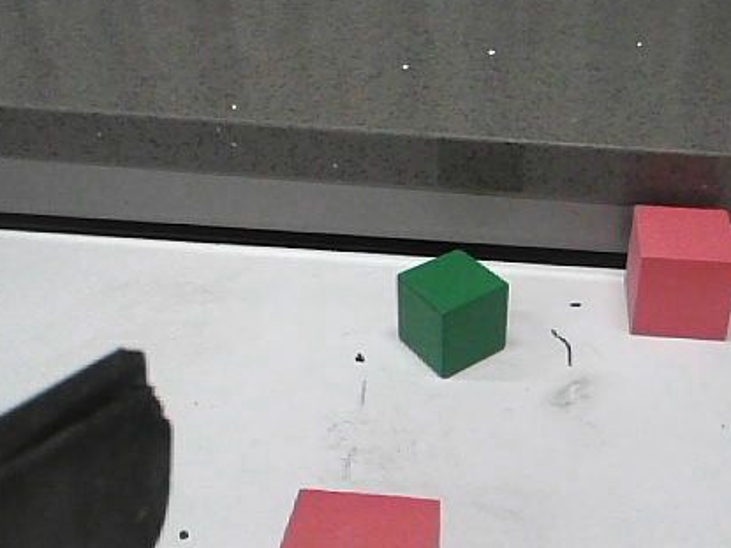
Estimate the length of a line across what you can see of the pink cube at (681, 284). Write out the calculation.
True span ≈ 8.0 cm
Edge pixels: (678, 335), (687, 208)
Apparent span = sqrt((687 - 678)^2 + (335 - 208)^2) = 127 px
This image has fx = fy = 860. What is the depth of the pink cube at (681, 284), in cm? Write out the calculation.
Distance from the camera = focal length * true span / apparent span = 860 * 8.0 / 127 = 54.2 cm
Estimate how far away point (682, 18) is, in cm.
76.2
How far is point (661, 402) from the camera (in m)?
0.491
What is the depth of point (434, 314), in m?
0.482
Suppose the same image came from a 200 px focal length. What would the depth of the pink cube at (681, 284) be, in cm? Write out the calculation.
Distance from the camera = focal length * true span / apparent span = 200 * 8.0 / 127 = 12.6 cm
